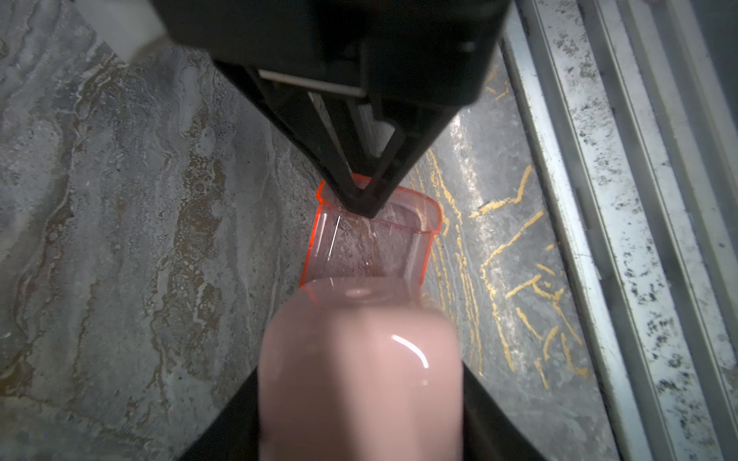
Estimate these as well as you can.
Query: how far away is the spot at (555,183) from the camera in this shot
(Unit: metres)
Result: 0.135 m
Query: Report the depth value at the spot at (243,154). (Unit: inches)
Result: 5.9 in
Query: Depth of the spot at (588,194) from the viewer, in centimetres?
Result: 13.3 cm
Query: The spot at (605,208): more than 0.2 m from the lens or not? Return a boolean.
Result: false
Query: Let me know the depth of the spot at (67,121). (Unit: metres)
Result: 0.161 m
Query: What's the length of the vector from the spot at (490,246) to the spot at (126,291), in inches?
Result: 8.2 in
